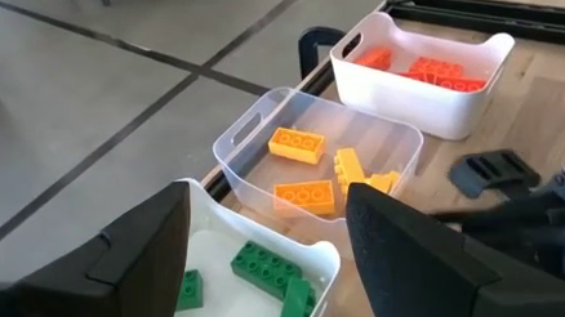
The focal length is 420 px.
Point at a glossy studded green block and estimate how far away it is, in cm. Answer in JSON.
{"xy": [190, 299], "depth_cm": 40.9}
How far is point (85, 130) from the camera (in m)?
2.184
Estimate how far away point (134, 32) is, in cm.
294.5
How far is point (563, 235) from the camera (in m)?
0.259
